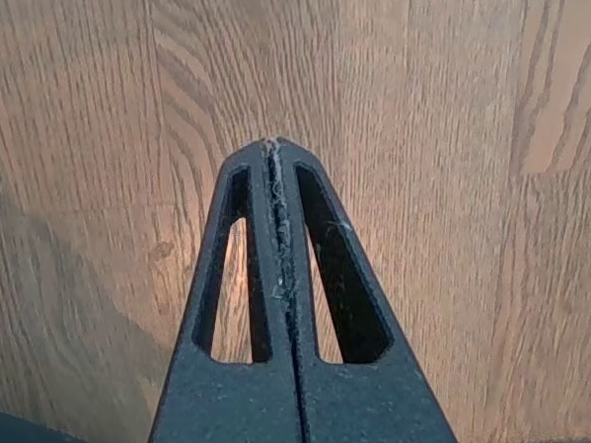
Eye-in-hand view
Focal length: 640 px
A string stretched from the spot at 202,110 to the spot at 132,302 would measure 17.1 cm.
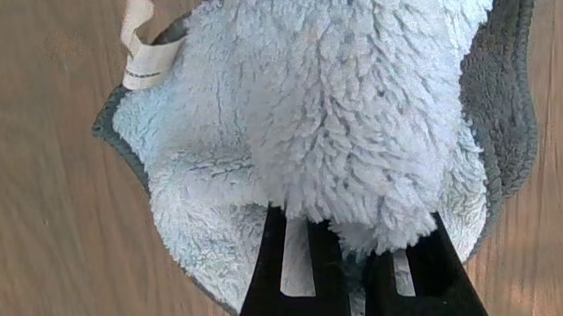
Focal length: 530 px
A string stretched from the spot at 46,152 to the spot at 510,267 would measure 25.7 cm.
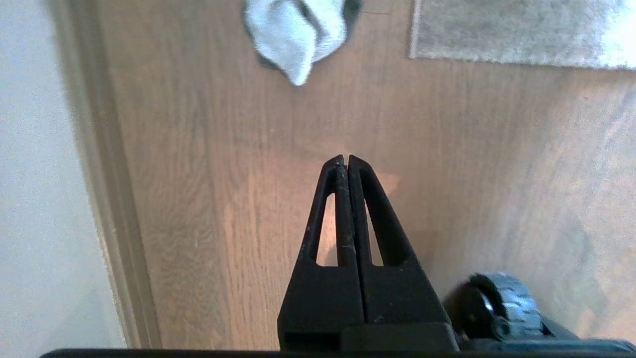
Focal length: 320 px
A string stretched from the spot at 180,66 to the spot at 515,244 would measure 61.4 cm.
